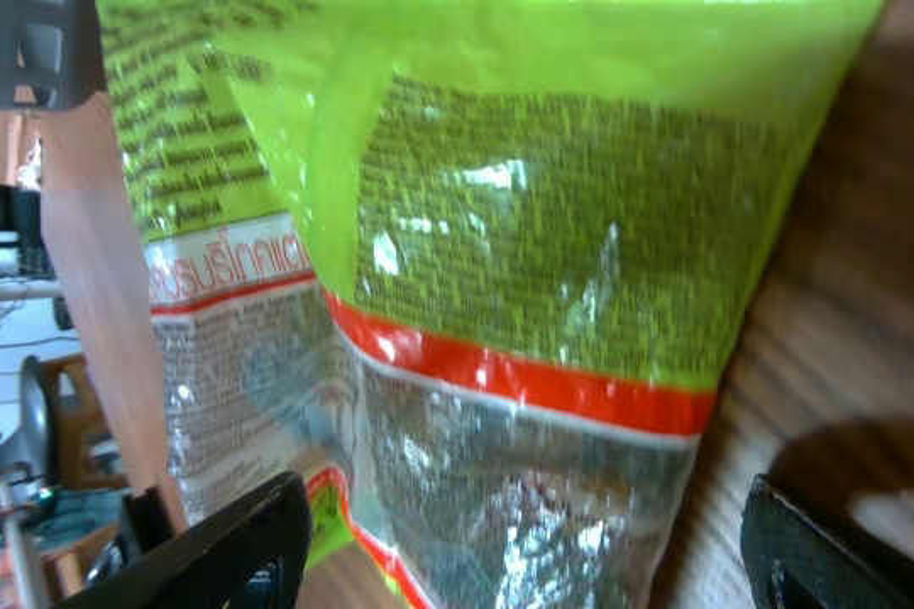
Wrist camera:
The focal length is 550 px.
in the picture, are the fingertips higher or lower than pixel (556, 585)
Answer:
higher
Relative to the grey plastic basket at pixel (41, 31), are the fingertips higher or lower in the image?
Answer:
lower
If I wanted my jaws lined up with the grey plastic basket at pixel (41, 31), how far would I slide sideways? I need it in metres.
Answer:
0.201 metres left
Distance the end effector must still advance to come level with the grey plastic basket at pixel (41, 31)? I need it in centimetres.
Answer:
17.9 centimetres
